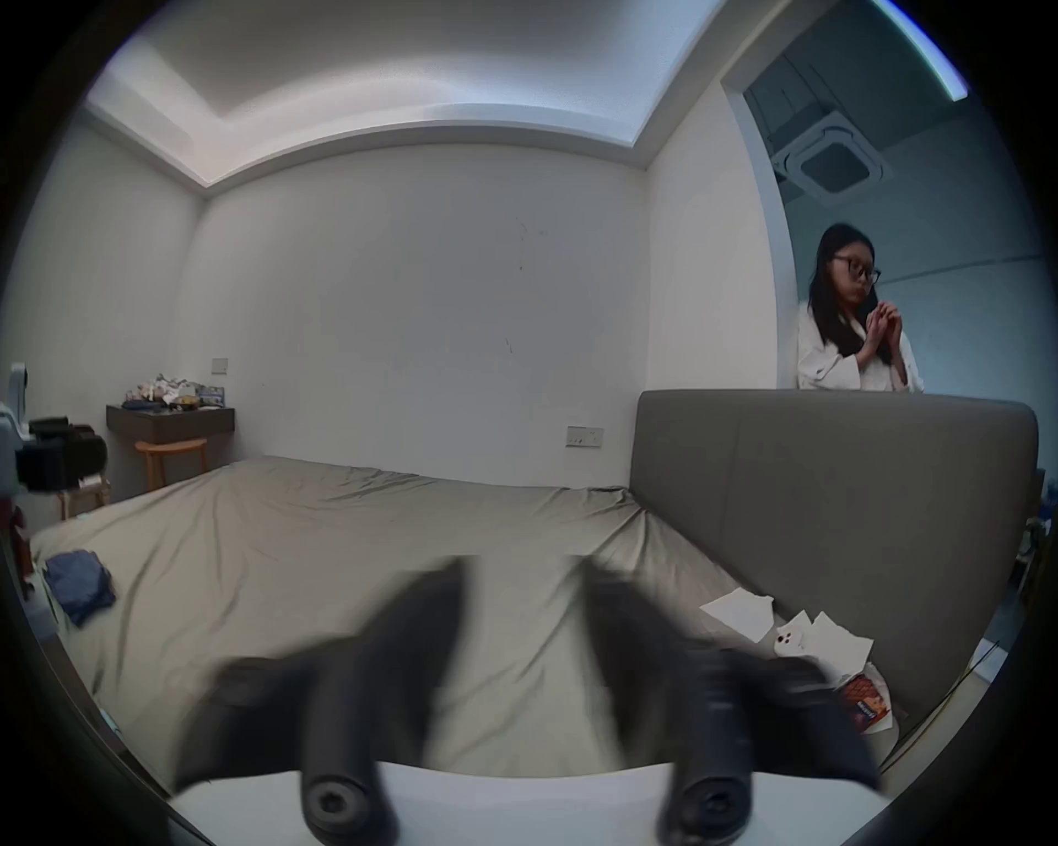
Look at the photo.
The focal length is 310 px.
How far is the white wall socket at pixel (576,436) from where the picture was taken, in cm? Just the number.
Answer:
146.8
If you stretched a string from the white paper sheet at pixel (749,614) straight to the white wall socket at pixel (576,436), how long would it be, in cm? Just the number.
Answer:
107.6
